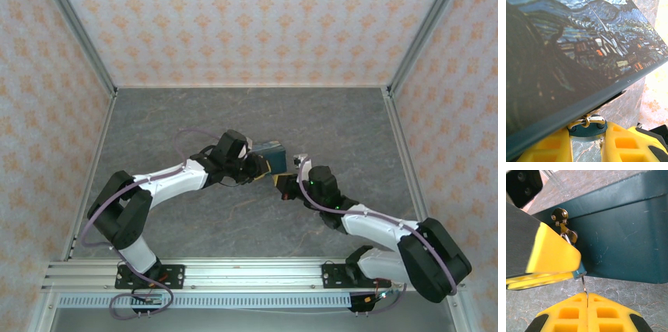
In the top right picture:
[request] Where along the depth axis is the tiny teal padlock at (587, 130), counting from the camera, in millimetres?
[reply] 78
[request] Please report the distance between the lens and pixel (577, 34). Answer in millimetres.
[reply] 71
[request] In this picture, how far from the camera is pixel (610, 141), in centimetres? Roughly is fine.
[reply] 7
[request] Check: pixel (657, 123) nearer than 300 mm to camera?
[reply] Nope.
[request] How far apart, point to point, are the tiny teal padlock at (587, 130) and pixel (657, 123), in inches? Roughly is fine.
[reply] 25
